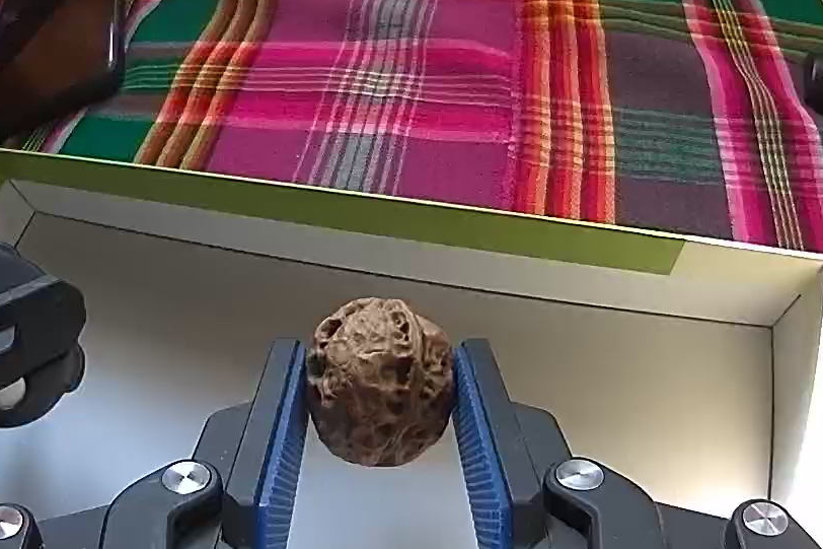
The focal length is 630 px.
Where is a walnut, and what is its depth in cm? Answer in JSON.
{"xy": [376, 381], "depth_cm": 10.4}
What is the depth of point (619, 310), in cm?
14.8
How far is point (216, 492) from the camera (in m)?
0.076
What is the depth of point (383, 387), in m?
0.104
